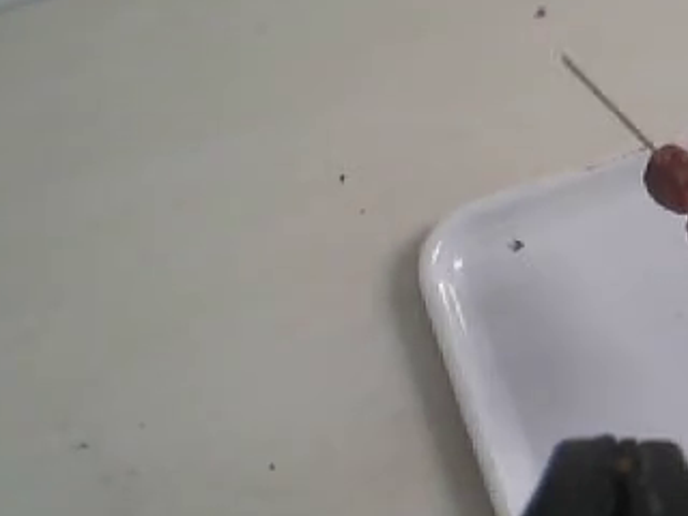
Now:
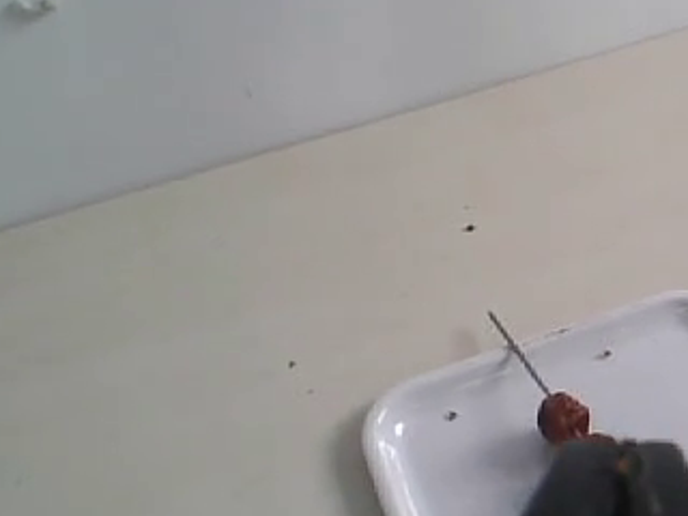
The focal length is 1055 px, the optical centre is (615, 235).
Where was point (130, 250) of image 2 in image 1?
[160, 36]
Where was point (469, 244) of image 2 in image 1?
[538, 33]
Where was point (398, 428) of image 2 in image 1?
[457, 263]
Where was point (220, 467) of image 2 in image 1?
[268, 296]
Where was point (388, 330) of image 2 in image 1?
[447, 140]
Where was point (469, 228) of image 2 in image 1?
[540, 14]
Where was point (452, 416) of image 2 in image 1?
[518, 245]
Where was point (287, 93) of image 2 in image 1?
out of view
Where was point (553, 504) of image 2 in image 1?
on the gripper
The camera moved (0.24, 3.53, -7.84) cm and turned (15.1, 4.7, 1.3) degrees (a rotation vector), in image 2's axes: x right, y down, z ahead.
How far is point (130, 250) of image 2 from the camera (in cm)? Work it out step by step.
Match in image 1: (160, 36)
Lens distortion: small
With the camera's turn undone = (160, 36) rotated by (-15.1, -4.7, -1.3) degrees = (59, 326)
Parallax in y = 326 − 250 = 76 px
Pixels from centre = 326 − 235 = 91 px
Depth = (focal length × move down − pixels from centre × move ahead) ÷ parallax = (1055 × 3.53 − 91 × (-7.84)) ÷ 76 = (3724.15 − (-713.44)) ÷ 76 = 4437.59 ÷ 76 = 58.4 cm
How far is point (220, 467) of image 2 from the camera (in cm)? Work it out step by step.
Match in image 1: (268, 296)
Lens distortion: small
With the camera's turn undone = (268, 296) rotated by (-15.1, -4.7, -1.3) degrees = (152, 603)
Parallax in y = 603 − 467 = 136 px
Pixels from centre = 603 − 235 = 368 px
Depth = (focal length × move down − pixels from centre × move ahead) ÷ parallax = (1055 × 3.53 − 368 × (-7.84)) ÷ 136 = (3724.15 − (-2885.12)) ÷ 136 = 6609.27 ÷ 136 = 48.6 cm
